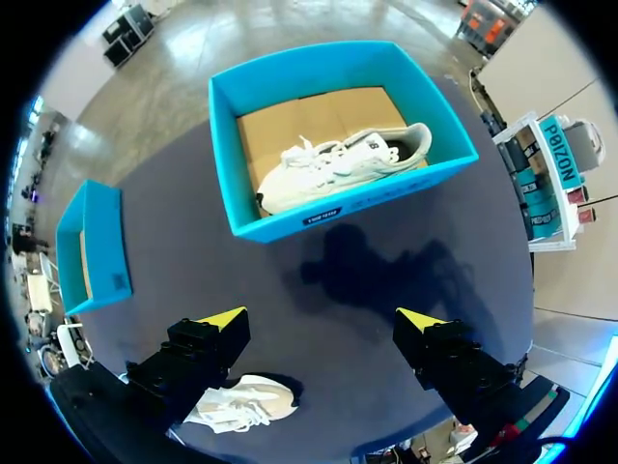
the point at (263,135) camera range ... 364 mm.
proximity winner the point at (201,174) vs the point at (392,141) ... The point at (392,141).
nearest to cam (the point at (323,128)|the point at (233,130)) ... The point at (233,130).
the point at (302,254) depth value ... 354 mm.
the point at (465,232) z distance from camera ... 366 mm.
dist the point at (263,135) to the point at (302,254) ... 252 mm.
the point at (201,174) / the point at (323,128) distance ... 275 mm.
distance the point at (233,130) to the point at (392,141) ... 292 mm.
